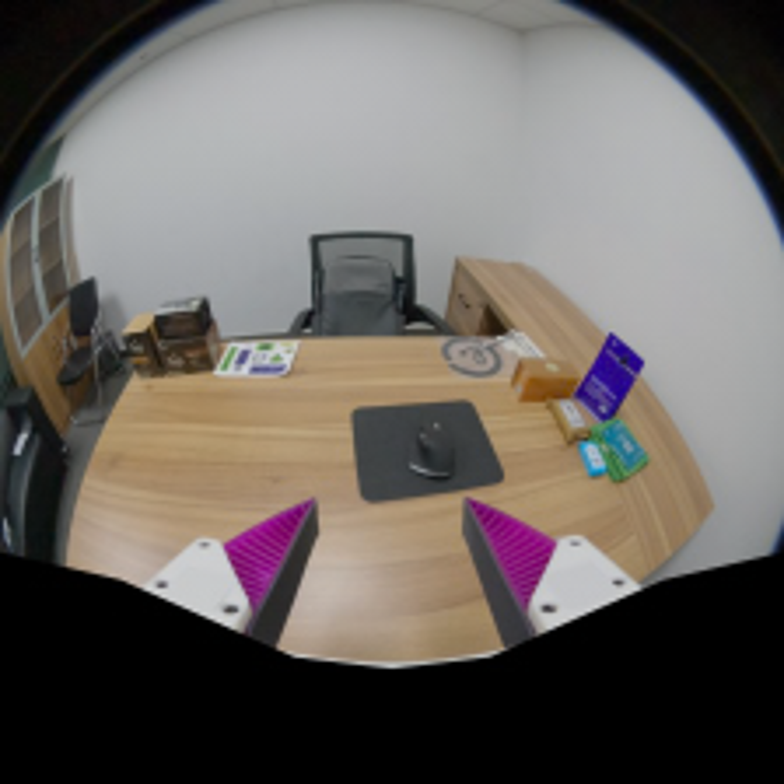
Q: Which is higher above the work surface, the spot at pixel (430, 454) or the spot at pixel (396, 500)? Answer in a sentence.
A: It's the spot at pixel (430, 454).
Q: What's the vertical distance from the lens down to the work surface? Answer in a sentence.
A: It's 444 millimetres up.
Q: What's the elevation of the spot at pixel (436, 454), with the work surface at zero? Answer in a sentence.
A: Its height is 31 millimetres.
